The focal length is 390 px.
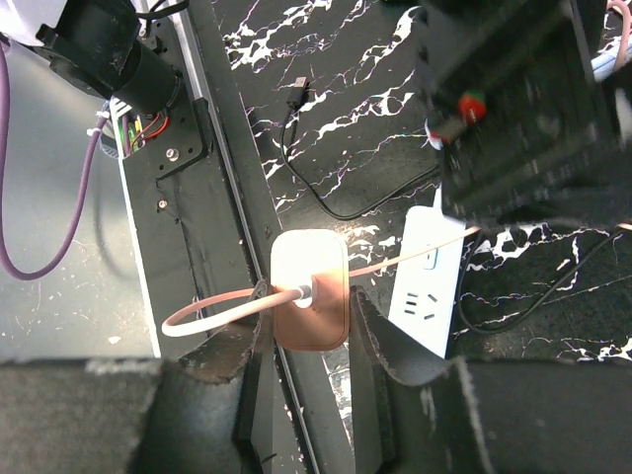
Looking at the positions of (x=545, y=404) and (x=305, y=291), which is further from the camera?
(x=305, y=291)

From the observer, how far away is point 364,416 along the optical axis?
0.075 meters

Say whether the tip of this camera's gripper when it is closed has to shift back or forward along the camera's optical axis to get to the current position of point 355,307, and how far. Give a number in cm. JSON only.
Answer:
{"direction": "back", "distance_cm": 3.3}

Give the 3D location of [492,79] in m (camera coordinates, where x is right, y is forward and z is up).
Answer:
(0.050, 0.112, 0.047)

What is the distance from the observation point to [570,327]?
27.0 centimetres

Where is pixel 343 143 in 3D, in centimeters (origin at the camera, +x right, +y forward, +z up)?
(2.1, 35.7, 9.0)

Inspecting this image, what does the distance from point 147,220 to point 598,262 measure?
41.5 centimetres

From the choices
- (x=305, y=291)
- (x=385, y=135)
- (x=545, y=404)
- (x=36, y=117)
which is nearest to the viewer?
(x=545, y=404)

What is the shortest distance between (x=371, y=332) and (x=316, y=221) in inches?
10.32

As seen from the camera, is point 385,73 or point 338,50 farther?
point 338,50

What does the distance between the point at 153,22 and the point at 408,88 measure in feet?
1.091

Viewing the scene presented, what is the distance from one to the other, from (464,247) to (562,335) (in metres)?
0.091

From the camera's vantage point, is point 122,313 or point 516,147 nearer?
point 516,147

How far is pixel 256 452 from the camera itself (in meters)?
0.075

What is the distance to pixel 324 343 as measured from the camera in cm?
13.0

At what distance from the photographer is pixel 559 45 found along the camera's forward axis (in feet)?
0.323

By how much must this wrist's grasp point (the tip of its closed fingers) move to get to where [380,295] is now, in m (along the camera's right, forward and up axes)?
(0.052, 0.172, -0.026)

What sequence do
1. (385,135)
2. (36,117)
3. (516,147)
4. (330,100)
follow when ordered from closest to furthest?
(516,147), (385,135), (330,100), (36,117)

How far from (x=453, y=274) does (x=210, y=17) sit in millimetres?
398

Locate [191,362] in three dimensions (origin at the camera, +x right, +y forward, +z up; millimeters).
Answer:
(-25, 75, -24)

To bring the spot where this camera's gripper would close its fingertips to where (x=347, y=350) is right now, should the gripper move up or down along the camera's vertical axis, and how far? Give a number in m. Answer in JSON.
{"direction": "down", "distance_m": 0.072}

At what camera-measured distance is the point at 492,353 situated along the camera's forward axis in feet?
0.935

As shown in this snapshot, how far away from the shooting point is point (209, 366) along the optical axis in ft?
0.237

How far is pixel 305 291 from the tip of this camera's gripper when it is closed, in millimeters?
23

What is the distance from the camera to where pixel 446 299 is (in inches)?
10.89

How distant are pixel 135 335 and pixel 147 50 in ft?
0.959

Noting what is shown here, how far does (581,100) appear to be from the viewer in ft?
0.294
